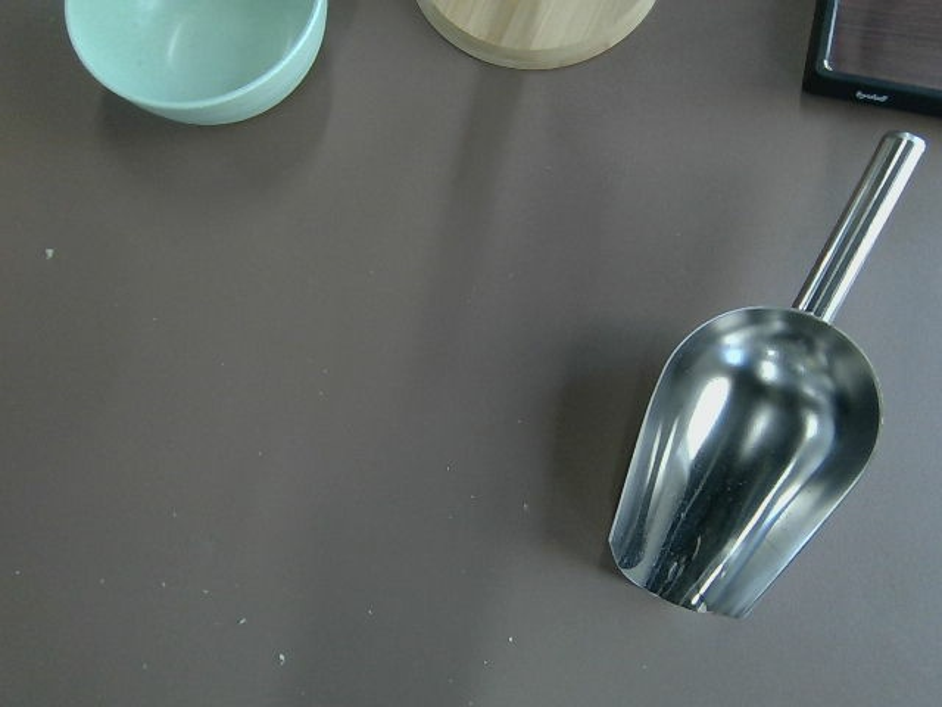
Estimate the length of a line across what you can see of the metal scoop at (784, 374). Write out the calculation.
Real span ≈ 23.8 cm
Opposite edges: (671, 602), (906, 133)
Span in pixels = √((906 - 671)² + (602 - 133)²) = 525 px
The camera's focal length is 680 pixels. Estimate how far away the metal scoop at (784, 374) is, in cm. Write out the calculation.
Depth = focal length · real span / span in pixels = 680 · 23.8 / 525 = 30.8 cm
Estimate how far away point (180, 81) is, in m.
0.38
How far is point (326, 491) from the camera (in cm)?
34.9
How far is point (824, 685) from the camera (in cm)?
32.0
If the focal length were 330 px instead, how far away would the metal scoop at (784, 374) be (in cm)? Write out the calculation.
Depth = focal length · real span / span in pixels = 330 · 23.8 / 525 = 15.0 cm
